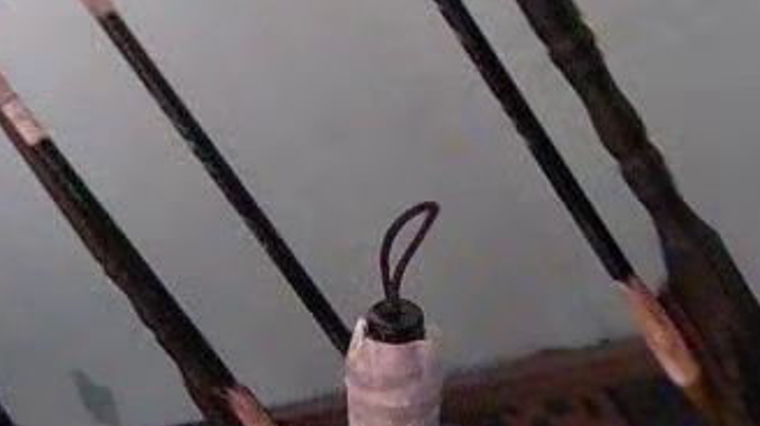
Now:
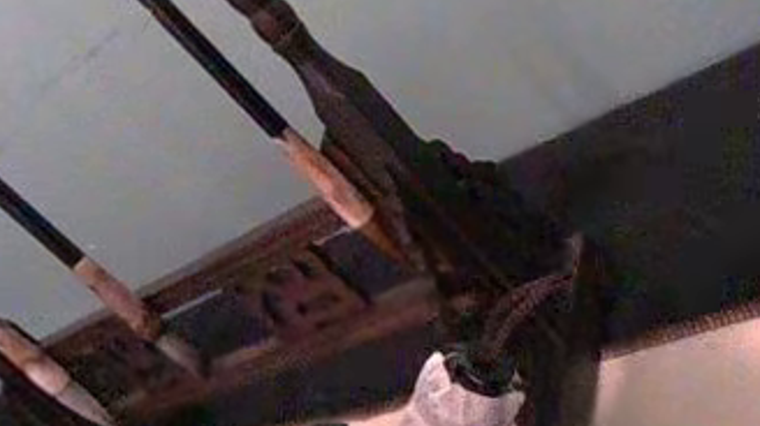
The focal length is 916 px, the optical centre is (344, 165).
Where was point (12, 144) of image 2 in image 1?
hidden
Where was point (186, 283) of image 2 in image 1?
[463, 394]
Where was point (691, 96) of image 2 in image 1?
out of view
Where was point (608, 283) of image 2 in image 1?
out of view
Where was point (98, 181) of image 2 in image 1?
[314, 251]
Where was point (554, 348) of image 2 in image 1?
out of view
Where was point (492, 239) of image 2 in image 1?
out of view
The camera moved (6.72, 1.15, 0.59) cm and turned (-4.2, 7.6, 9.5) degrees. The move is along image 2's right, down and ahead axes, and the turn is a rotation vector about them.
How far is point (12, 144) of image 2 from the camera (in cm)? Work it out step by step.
In image 1: hidden, so can't triangulate
Depth by eye ~ 60.2 cm
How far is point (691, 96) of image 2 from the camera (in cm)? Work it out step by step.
In image 1: out of view, so can't triangulate
Depth by eye ~ 39.4 cm
